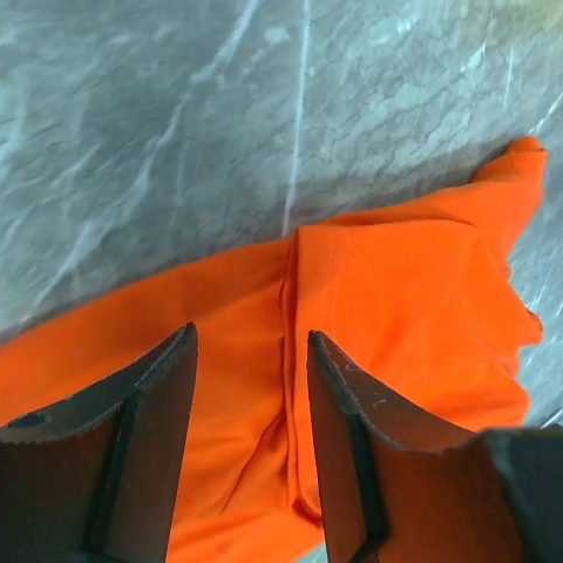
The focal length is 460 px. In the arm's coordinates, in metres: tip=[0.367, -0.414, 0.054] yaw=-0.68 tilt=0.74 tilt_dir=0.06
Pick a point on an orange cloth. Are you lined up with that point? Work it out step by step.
Orange cloth: pixel (405, 284)
Going straight down, the gripper lands at: (216, 310)
Error right in the picture ≈ 0.079 m
Error up in the picture ≈ -0.002 m
Picture right, in the arm's axes = (cos(yaw), sin(yaw)) = (cos(-0.68), sin(-0.68)) = (0.778, -0.629)
Picture up, in the arm's axes = (-sin(yaw), cos(yaw)) = (0.629, 0.778)
Move = error right * picture right + error up * picture up = 0.079 * (0.778, -0.629) + (-0.002) * (0.629, 0.778) = (0.060, -0.051) m
New position = tip + move = (0.367, -0.414) + (0.060, -0.051) = (0.427, -0.465) m
Distance to move = sqrt(0.060^2 + (-0.051)^2) = 0.079 m
Lined up (within 0.02 m)? 0.079 >= 0.02, so no
